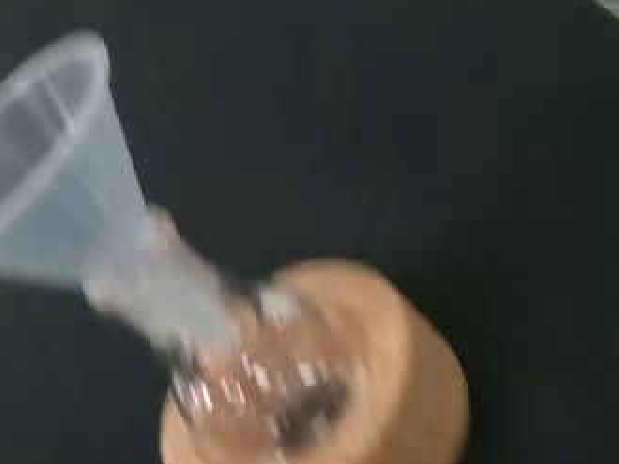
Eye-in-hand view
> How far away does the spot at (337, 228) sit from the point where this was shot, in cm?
37.1 centimeters
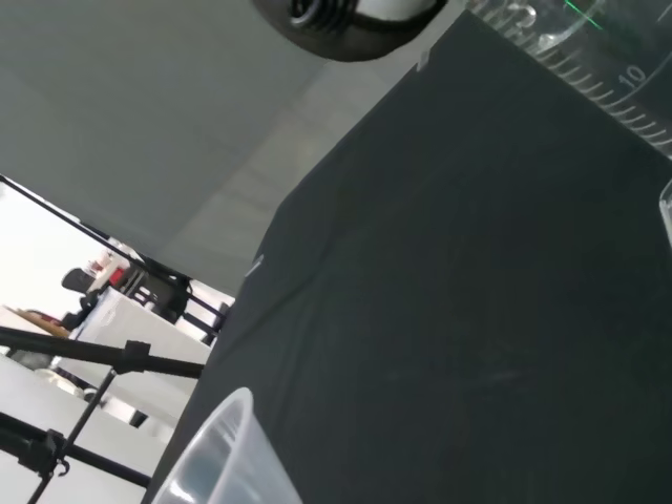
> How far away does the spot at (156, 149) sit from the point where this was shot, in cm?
167.6 centimeters
